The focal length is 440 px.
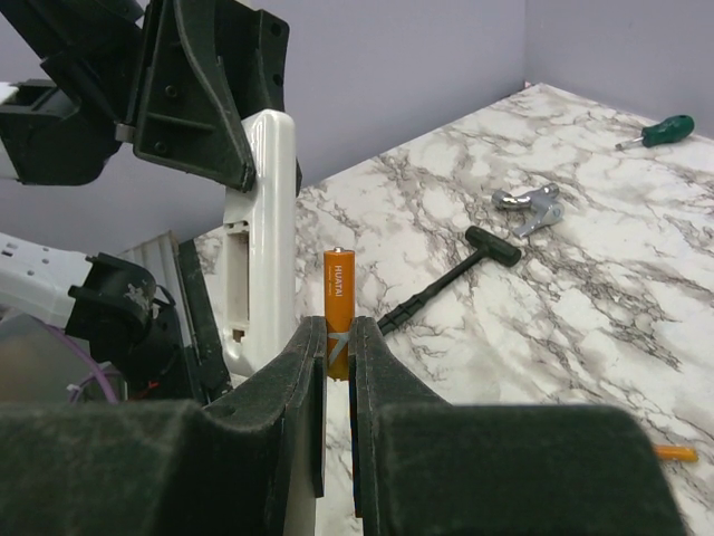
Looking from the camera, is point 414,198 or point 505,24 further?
point 505,24

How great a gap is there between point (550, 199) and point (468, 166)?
0.17m

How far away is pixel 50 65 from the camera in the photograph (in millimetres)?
249

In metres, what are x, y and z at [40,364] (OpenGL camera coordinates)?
(-0.426, -0.126, -0.578)

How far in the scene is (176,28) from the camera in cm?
22.6

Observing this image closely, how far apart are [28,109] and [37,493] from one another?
1.151ft

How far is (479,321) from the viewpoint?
18.54 inches

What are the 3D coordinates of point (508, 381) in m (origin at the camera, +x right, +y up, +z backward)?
(0.140, -0.105, -0.413)

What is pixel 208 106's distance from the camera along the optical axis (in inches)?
8.58

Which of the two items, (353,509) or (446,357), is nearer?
(353,509)

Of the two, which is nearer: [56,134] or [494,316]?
[56,134]

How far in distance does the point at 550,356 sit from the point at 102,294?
0.44 metres

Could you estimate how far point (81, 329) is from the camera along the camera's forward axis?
1.392ft

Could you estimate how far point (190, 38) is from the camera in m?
0.22

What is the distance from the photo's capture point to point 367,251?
0.59 metres

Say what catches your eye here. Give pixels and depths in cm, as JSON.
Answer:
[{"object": "remote", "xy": [268, 223], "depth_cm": 20.5}]

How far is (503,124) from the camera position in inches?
29.58

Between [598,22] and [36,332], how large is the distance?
977 mm
